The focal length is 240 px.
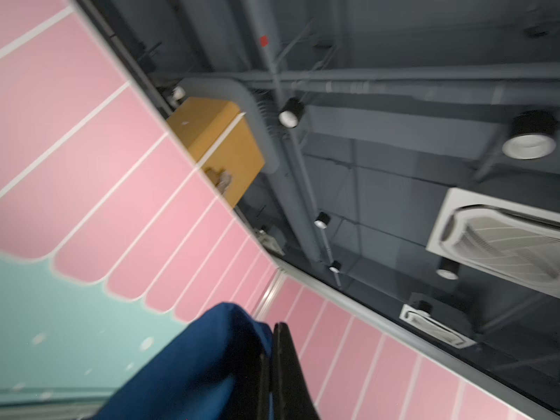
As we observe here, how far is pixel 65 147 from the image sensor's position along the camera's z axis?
0.341 m

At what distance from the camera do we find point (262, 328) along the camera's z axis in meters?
0.088

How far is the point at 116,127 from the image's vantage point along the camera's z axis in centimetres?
38.9

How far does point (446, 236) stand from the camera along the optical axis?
2029 millimetres

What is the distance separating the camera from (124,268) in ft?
1.575

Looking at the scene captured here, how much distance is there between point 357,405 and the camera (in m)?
0.721

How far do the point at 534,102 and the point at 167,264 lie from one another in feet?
5.351

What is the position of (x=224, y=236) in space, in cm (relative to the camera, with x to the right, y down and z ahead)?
(-17.1, 7.5, 70.6)

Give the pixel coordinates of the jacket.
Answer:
(206,368)

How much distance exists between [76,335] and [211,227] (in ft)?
1.130

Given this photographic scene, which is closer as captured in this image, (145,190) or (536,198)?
(145,190)

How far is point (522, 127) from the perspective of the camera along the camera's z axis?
112.2 cm

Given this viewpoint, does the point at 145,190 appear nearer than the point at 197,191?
Yes

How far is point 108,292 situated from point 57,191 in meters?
0.220

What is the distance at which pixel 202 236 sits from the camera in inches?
25.01

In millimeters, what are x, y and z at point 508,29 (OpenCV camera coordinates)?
(1418, -1055, 1502)

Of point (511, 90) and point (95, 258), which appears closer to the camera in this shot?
point (95, 258)

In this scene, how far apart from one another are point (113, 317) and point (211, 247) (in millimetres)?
267
